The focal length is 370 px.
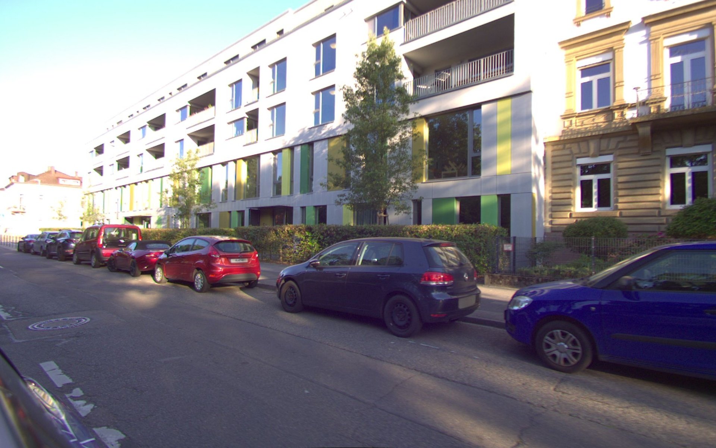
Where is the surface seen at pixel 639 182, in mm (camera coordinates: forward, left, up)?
(13213, -10192, 1403)

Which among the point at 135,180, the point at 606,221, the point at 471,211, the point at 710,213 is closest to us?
the point at 710,213

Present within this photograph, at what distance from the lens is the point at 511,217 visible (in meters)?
14.6

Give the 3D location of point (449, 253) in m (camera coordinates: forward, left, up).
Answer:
(6.03, -1.58, -0.48)

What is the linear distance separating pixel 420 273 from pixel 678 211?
12.3 metres

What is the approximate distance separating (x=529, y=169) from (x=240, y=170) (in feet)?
65.6

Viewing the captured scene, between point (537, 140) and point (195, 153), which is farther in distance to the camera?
point (195, 153)

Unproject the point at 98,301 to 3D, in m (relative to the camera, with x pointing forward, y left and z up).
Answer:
(7.82, 5.35, -1.61)

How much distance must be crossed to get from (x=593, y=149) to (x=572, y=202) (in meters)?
2.03

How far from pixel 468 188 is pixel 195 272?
11.1 metres

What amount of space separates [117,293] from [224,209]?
65.5 feet

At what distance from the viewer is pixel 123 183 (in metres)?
43.2

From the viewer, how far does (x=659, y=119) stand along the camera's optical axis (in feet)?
40.2

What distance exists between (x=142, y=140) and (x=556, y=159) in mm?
39783

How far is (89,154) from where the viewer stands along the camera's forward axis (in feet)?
174

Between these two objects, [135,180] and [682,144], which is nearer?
[682,144]

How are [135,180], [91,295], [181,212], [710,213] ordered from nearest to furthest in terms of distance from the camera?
[91,295] → [710,213] → [181,212] → [135,180]

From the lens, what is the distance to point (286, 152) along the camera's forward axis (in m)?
23.8

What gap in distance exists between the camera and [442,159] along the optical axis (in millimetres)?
19412

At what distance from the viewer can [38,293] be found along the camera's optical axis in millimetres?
8910

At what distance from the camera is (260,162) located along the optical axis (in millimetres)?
25563

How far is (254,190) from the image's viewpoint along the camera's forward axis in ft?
101

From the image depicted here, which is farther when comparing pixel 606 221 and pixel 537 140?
pixel 537 140
